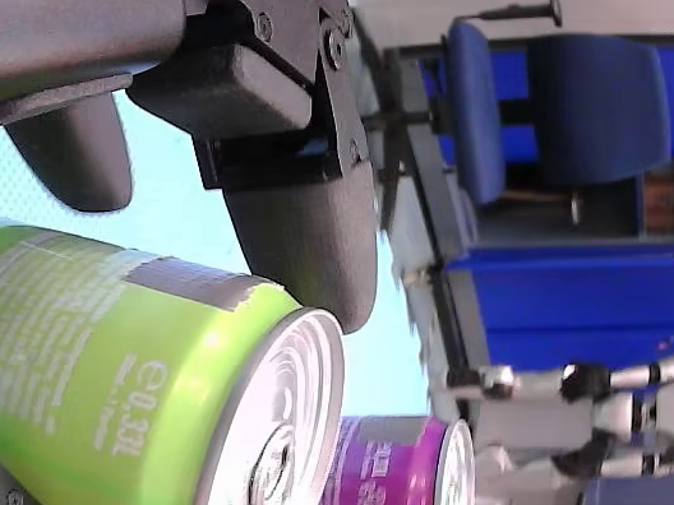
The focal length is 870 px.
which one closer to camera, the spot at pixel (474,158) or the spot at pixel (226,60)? The spot at pixel (226,60)
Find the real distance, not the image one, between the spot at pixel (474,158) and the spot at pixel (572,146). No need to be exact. ~34 cm
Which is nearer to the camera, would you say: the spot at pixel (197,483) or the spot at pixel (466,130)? The spot at pixel (197,483)
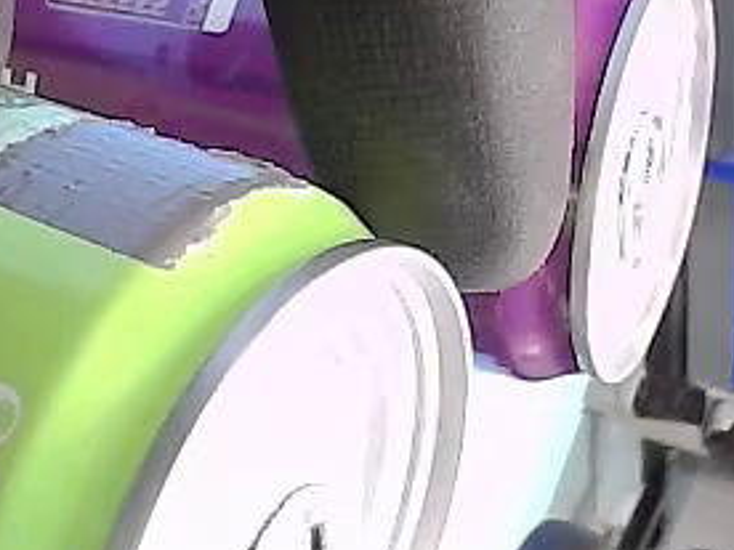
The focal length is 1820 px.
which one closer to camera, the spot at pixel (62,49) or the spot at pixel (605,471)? The spot at pixel (62,49)
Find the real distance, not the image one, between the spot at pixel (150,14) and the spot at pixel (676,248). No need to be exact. ~8 cm
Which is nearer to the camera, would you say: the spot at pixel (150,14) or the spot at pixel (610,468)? The spot at pixel (150,14)
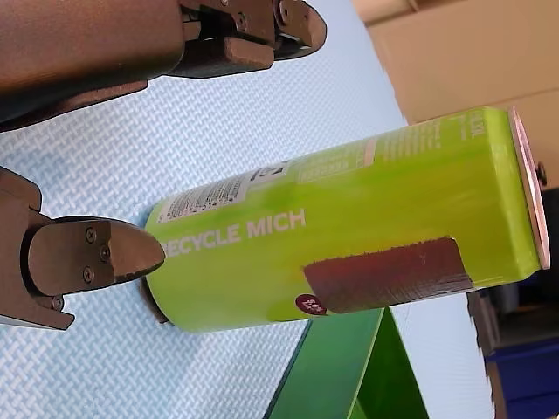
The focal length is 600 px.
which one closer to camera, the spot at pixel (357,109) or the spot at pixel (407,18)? The spot at pixel (357,109)
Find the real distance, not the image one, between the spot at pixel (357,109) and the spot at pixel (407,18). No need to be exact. ~221 cm
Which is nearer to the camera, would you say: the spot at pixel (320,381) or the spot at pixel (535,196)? The spot at pixel (535,196)
